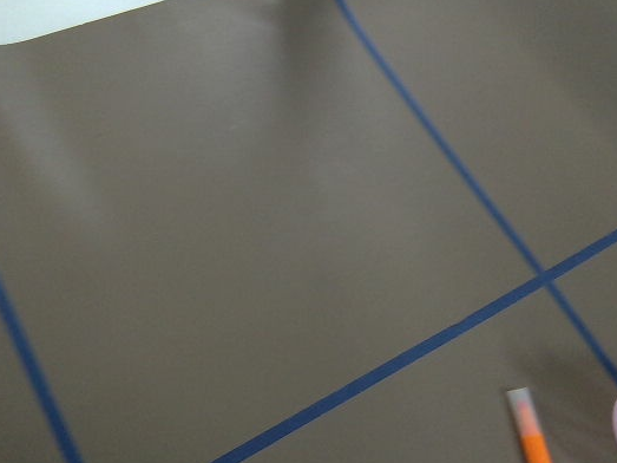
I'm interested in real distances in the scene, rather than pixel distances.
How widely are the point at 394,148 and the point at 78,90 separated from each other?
0.286 m

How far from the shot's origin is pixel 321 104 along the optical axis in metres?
0.518

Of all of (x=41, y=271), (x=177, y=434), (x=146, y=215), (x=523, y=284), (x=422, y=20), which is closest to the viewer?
(x=177, y=434)

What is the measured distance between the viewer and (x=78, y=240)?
429 mm

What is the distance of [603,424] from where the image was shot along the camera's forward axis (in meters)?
0.436

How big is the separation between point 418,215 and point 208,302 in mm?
199

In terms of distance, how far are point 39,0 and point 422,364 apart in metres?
0.580

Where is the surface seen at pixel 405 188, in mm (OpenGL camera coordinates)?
(87, 39, -496)

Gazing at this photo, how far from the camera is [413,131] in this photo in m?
0.523

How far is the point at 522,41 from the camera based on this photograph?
593 millimetres

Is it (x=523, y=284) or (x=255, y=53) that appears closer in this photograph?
(x=523, y=284)

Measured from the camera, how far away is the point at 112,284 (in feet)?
1.376

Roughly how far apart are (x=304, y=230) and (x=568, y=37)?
1.264 feet

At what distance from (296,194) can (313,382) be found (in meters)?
0.160

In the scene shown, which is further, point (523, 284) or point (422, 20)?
point (422, 20)

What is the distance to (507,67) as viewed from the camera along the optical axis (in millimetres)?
575

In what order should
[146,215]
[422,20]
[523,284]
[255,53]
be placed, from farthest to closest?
1. [422,20]
2. [255,53]
3. [523,284]
4. [146,215]

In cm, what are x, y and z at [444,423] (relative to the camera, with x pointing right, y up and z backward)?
(10.5, -14.8, -41.6)

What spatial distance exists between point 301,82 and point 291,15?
0.080 meters

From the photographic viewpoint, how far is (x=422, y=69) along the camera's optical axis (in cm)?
55.5

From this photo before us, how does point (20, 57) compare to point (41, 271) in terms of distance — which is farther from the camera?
point (20, 57)

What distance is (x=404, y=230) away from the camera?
0.478 meters

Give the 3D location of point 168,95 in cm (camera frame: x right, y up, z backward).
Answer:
(-12.5, 12.2, -49.5)
